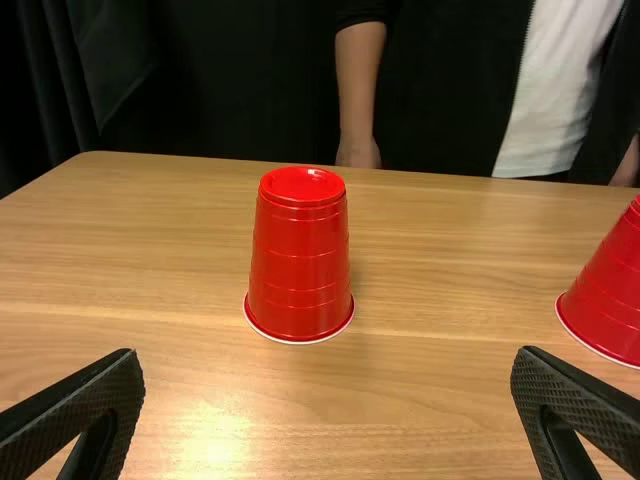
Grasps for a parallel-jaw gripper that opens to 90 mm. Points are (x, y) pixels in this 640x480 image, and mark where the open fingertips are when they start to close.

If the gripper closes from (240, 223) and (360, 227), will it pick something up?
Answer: Yes

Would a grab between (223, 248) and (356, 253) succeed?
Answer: No

